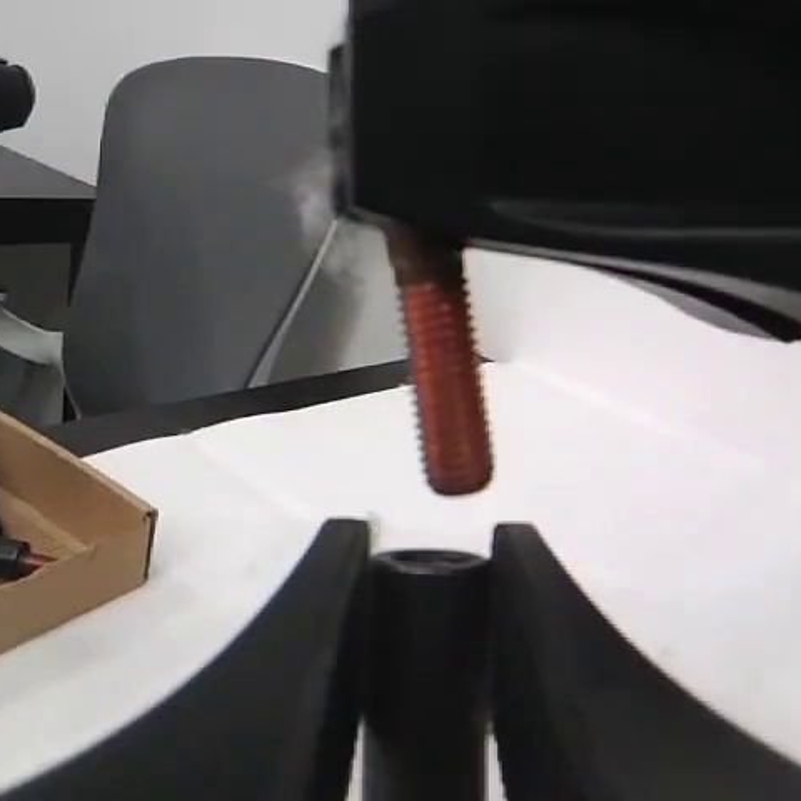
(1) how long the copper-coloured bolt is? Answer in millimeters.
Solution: Roughly 28mm at its longest.
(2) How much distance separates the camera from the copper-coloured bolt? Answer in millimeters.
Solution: Depth: 91mm.
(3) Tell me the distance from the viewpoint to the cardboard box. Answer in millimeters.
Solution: About 444mm.
